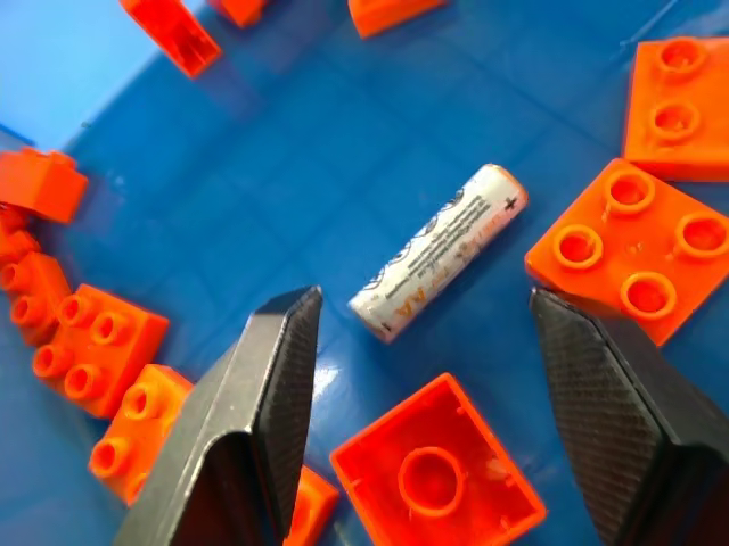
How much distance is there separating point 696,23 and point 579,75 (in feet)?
0.10

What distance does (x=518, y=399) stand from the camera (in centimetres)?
10.7

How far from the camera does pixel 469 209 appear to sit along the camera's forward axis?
0.11 m

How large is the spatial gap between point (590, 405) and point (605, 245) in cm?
4.6

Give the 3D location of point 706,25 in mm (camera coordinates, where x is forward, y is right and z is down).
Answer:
(123, 96, -68)

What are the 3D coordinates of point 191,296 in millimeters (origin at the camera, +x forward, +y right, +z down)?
(152, -56, 8)

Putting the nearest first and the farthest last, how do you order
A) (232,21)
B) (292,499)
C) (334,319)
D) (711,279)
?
(292,499)
(711,279)
(334,319)
(232,21)

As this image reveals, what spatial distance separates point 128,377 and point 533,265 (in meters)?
0.12

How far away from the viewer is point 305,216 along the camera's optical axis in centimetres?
14.9

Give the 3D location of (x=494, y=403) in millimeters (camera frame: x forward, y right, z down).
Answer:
(108, 33, 32)

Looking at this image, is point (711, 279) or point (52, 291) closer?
point (711, 279)

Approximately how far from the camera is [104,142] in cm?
19.3

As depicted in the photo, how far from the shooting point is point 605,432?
0.07 metres

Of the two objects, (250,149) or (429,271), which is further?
(250,149)

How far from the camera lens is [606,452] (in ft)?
0.23

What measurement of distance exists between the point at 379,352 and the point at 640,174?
0.08 metres

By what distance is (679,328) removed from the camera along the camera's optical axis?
0.10m

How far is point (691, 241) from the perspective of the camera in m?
0.10

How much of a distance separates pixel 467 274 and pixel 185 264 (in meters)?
0.10

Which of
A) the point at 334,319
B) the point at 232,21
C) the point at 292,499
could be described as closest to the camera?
the point at 292,499

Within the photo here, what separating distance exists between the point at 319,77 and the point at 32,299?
127 mm

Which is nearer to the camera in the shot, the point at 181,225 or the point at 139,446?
the point at 139,446

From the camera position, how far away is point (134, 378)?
0.457 feet
